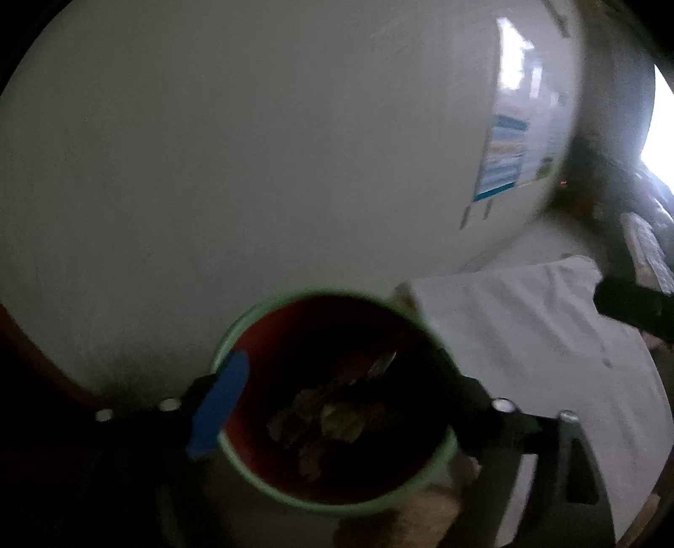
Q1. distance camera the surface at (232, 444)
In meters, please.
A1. 0.183 meters.

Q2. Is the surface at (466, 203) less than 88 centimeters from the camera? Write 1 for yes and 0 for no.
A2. 1

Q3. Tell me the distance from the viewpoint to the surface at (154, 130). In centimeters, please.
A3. 18.3 centimeters.

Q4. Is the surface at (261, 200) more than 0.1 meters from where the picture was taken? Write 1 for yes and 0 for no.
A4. 1

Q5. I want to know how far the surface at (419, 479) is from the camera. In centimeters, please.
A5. 15.0 centimeters.

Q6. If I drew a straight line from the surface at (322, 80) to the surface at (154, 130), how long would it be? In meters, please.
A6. 0.210 meters.

